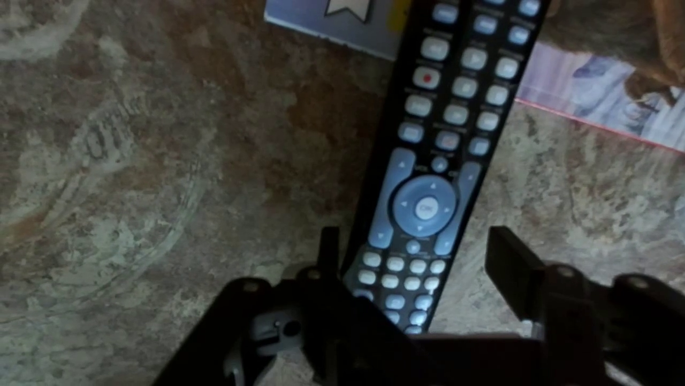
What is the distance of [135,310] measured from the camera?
18.8 centimetres

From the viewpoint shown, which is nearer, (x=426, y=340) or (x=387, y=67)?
(x=426, y=340)

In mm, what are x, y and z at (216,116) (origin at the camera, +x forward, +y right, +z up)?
(157, -52, 32)

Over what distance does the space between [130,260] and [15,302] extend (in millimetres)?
57

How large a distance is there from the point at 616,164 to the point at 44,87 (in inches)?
9.68

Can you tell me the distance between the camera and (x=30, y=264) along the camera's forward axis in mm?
174

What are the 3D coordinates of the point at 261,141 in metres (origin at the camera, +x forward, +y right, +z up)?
(0.163, -0.035, 0.022)

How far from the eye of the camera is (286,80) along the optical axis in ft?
0.504

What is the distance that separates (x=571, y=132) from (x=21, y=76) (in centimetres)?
22.5

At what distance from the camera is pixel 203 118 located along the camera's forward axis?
15.7 centimetres

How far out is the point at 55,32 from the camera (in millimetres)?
140

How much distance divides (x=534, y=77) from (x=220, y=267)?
0.527ft

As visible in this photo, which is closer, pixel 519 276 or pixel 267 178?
pixel 519 276

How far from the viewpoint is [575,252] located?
0.203m

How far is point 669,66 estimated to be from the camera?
165 millimetres

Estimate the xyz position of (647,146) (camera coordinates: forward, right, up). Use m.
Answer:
(0.185, 0.143, 0.023)

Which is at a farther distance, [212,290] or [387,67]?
[212,290]

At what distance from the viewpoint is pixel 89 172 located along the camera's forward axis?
16.1cm

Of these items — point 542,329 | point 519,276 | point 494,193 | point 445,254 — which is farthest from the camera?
point 494,193

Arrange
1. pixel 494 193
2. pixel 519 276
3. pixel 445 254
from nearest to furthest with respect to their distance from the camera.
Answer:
pixel 519 276
pixel 445 254
pixel 494 193

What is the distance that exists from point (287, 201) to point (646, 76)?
16.3 cm

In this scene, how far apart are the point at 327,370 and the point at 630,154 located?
0.571ft

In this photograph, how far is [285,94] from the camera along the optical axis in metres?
0.156
